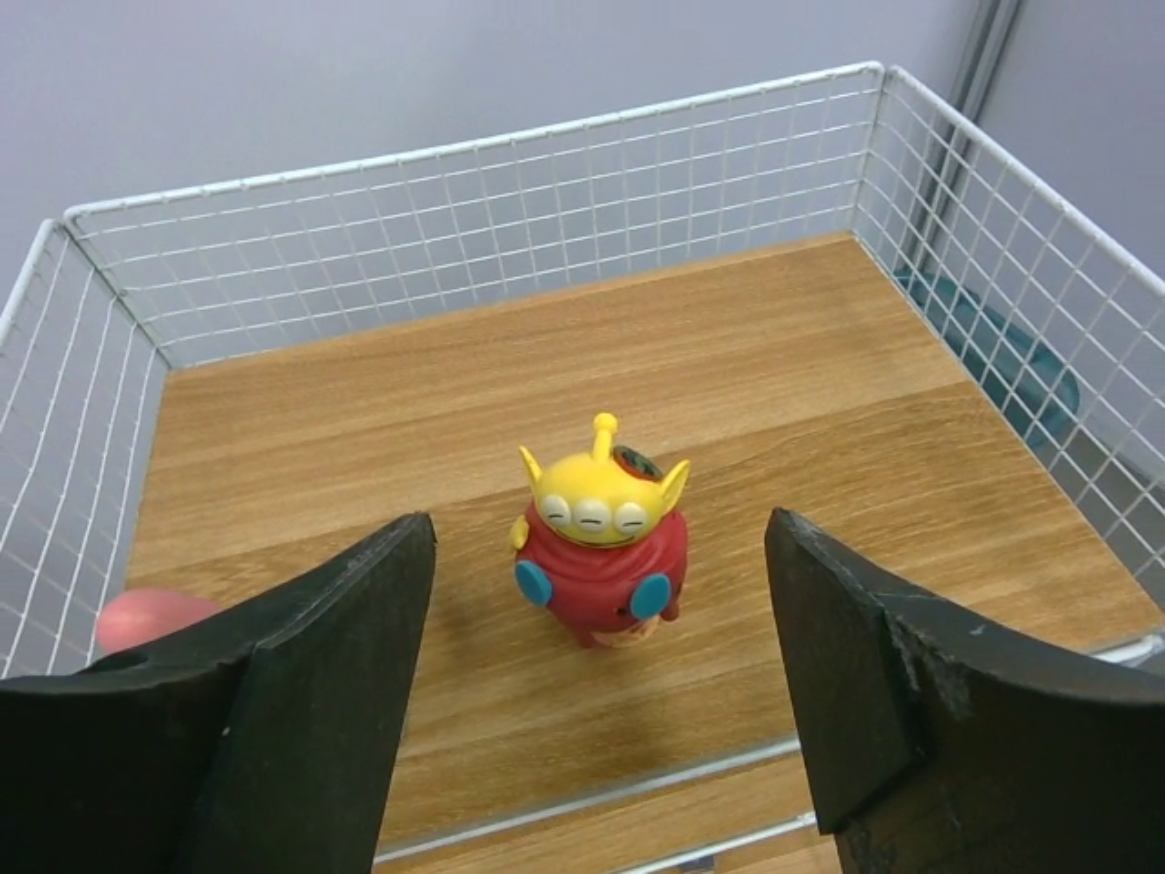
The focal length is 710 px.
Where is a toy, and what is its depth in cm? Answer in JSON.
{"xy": [601, 536], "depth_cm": 15.1}
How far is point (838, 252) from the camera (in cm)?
29.9
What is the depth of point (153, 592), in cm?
13.3
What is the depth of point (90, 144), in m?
0.385
